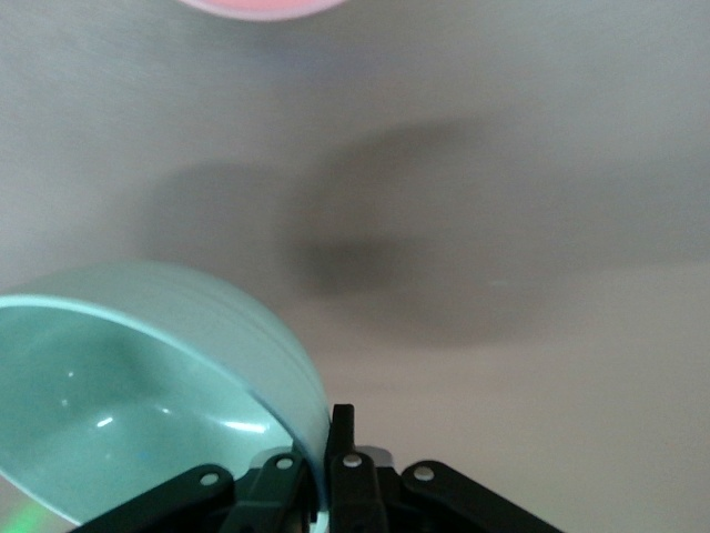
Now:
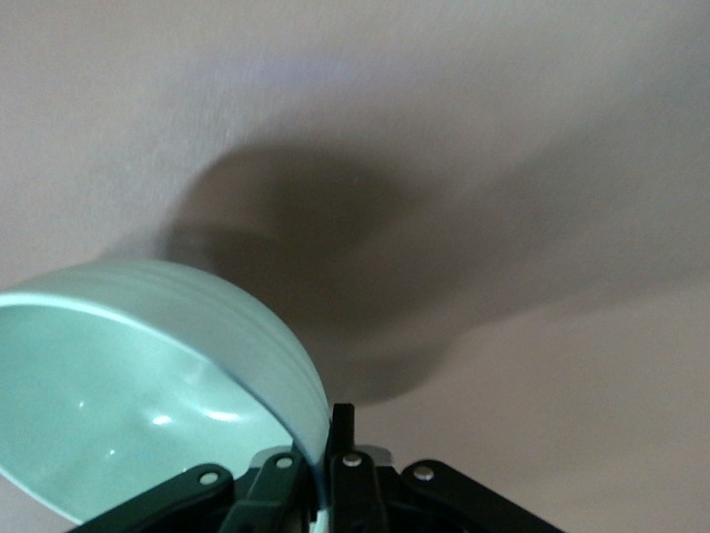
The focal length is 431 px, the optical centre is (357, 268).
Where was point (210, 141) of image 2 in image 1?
[0, 217]
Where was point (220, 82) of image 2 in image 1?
[7, 194]
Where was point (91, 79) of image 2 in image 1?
out of view
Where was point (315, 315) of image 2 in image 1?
hidden
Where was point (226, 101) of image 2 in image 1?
[11, 204]
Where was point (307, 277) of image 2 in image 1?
hidden
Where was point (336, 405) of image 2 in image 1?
on the gripper
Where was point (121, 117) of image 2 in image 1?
out of view
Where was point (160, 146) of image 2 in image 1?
out of view
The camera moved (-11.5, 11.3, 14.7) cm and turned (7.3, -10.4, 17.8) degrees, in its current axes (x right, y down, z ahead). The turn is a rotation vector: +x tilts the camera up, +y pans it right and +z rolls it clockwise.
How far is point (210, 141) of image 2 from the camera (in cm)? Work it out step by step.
Match in image 1: (0, 217)
Lens distortion: small
Corrected for the turn = (0, 217) rotated by (-7.3, 10.4, -17.8) degrees = (122, 362)
Shift in y = 362 - 141 = 221 px
Pixels from centre = 362 - 268 = 94 px
Depth = (focal length * move down - pixels from centre * move ahead) / shift = (431 * 11.3 - 94 * 14.7) / 221 = (4870.3 - 1381.8) / 221 = 3488.5 / 221 = 15.8 cm
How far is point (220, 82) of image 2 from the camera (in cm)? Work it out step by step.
Match in image 1: (7, 194)
Lens distortion: small
Corrected for the turn = (7, 194) rotated by (-7.3, 10.4, -17.8) degrees = (123, 340)
Shift in y = 340 - 82 = 258 px
Pixels from centre = 340 - 268 = 72 px
Depth = (focal length * move down - pixels from centre * move ahead) / shift = (431 * 11.3 - 72 * 14.7) / 258 = (4870.3 - 1058.4) / 258 = 3811.9 / 258 = 14.8 cm
